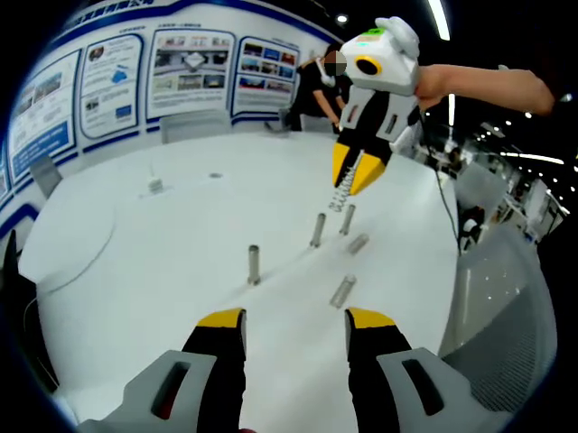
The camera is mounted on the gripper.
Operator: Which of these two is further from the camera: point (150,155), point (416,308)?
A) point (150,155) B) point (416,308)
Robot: A)
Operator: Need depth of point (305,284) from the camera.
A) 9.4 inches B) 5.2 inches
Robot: A)
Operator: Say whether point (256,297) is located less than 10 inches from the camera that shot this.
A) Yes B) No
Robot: A)
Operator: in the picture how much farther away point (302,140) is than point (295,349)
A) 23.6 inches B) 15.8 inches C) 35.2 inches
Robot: C)
